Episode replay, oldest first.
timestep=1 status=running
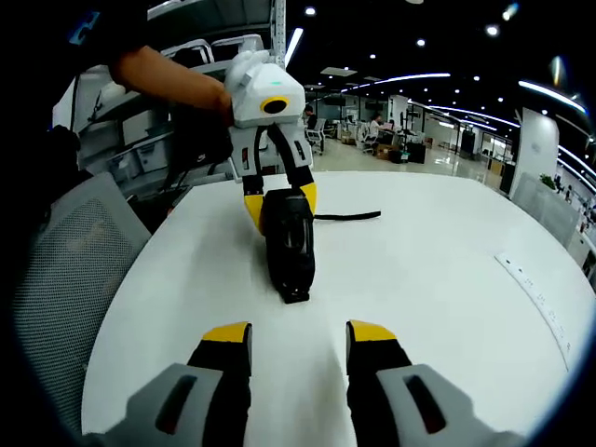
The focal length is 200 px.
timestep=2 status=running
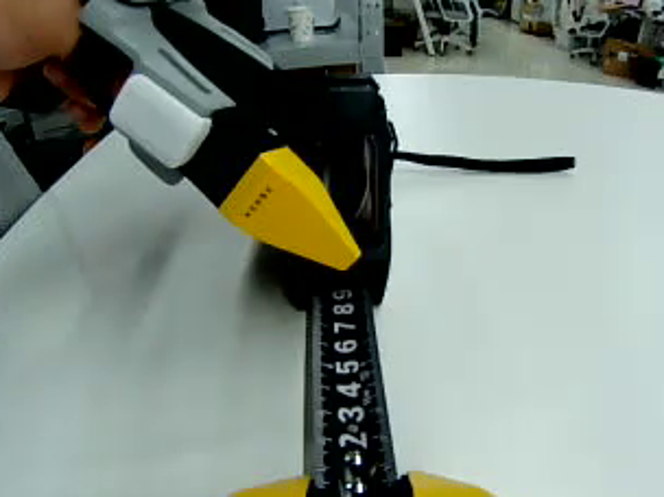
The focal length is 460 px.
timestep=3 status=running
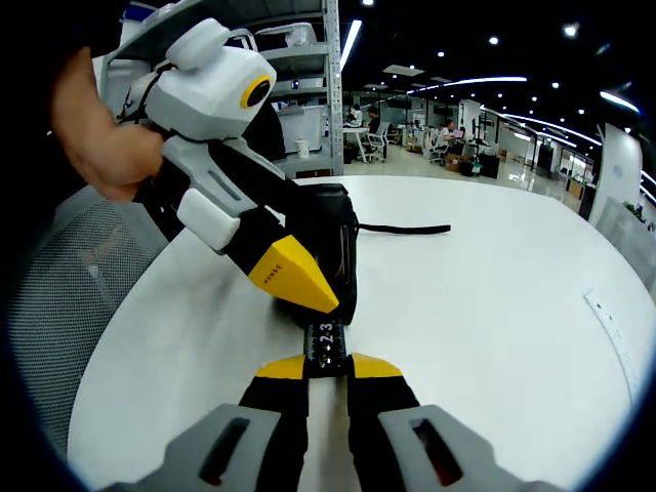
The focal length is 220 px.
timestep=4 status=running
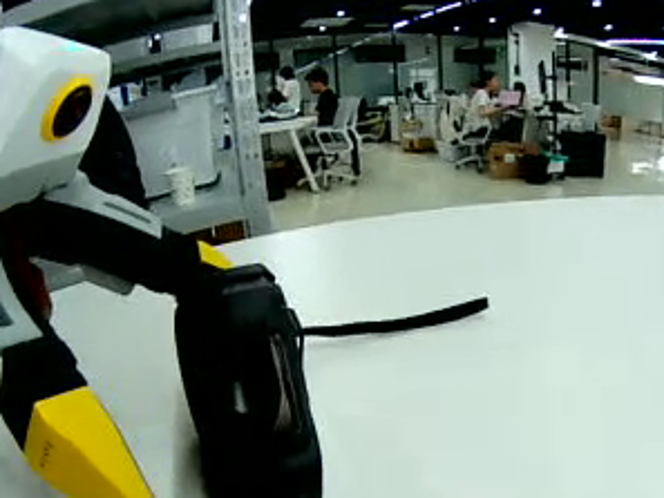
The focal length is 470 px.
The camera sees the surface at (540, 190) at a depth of 3.97m.
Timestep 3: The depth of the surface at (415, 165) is 3.97m.
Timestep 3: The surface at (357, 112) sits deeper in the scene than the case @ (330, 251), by 3.87m.
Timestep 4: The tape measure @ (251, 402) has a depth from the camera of 0.15m.
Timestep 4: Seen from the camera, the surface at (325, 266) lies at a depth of 0.43m.
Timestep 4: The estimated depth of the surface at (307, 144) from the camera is 4.76m.
